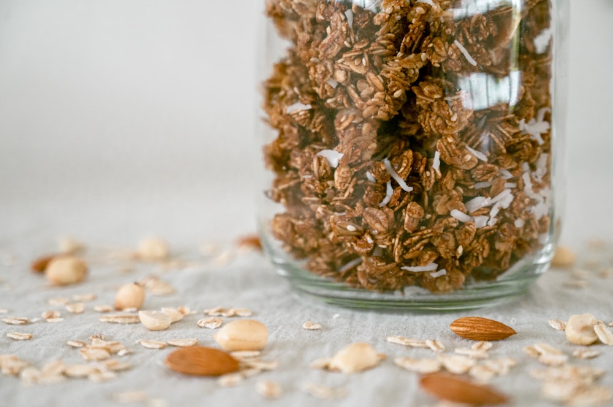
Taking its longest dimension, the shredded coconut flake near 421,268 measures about 0.5 inches.
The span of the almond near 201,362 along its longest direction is 0.9 inches.
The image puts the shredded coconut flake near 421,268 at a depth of 12.5 inches.
